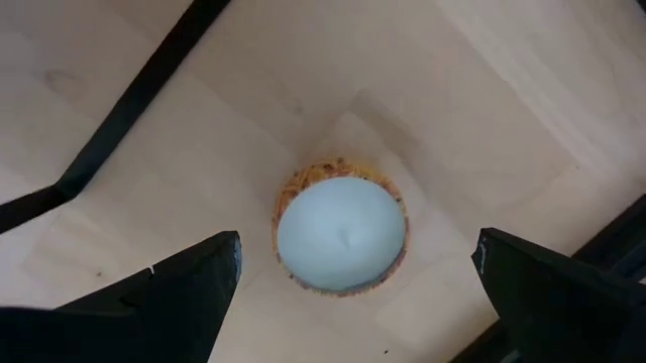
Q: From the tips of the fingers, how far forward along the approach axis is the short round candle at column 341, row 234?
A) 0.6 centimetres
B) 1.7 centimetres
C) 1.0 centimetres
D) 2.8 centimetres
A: D
